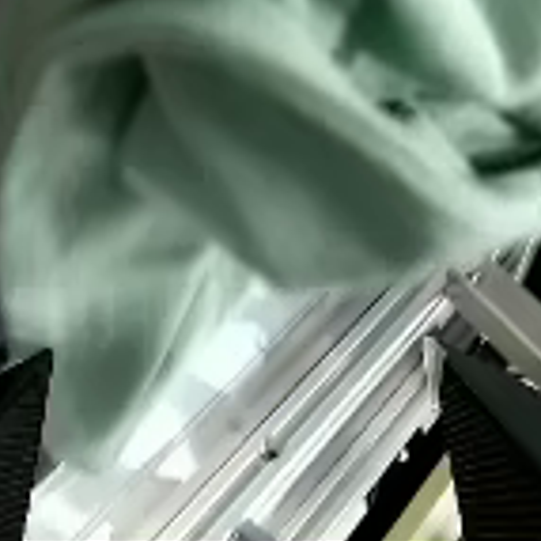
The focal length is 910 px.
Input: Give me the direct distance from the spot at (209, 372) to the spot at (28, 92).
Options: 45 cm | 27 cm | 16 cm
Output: 16 cm
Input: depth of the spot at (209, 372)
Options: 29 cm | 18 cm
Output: 29 cm
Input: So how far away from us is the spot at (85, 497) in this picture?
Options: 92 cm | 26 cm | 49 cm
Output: 26 cm
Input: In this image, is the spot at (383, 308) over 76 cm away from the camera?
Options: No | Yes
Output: No
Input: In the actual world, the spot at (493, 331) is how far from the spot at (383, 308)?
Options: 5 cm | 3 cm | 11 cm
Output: 5 cm
